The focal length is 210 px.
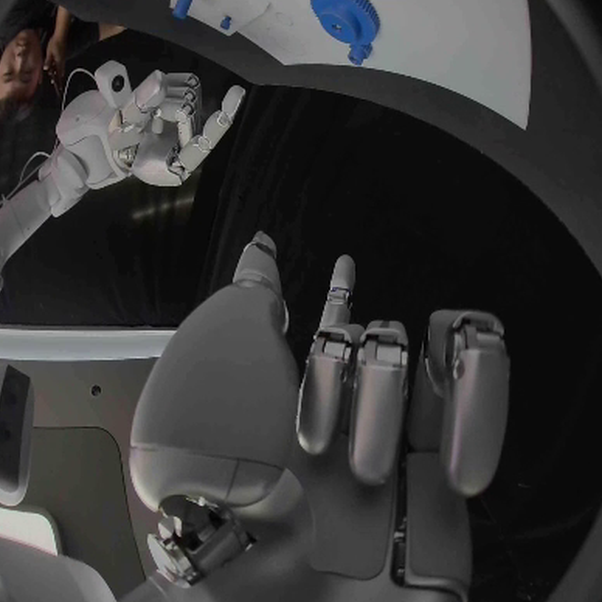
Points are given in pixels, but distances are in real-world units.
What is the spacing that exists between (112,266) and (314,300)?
148.2 cm

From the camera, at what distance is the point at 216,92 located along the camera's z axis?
2.805 ft

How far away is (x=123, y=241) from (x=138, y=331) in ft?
2.056

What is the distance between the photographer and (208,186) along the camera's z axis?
1195 mm

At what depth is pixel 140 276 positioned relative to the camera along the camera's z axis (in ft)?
4.149

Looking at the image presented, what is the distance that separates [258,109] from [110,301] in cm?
153.4

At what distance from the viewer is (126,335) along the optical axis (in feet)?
4.290

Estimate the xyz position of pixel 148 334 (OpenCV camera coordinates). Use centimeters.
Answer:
(-124.4, 21.5, 142.1)

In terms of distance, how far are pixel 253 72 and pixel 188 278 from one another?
1.327m

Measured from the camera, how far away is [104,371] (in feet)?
3.847

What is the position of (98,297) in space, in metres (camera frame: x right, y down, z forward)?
(-1.554, -0.033, 1.145)

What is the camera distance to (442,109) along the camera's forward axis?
17.0 centimetres

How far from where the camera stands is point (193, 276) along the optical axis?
148.2cm

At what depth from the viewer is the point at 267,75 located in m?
0.408

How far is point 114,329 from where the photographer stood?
1.312 m

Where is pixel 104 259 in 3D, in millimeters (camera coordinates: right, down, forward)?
(-1369, -243, 1058)

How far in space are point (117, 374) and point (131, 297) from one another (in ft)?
1.744
